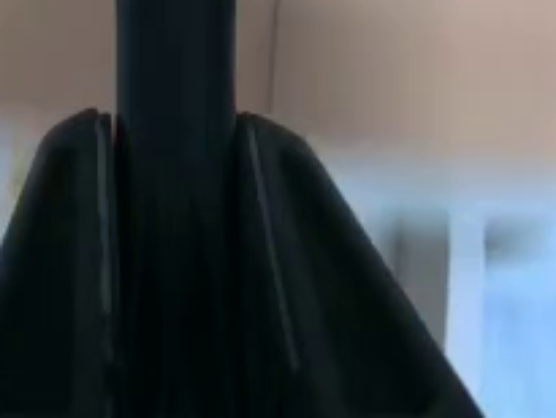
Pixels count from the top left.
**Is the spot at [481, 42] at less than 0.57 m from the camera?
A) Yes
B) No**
A)

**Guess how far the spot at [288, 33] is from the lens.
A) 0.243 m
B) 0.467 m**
A)

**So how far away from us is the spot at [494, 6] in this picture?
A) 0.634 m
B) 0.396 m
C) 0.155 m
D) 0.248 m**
D)

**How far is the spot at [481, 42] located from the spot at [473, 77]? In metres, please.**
0.010 m.

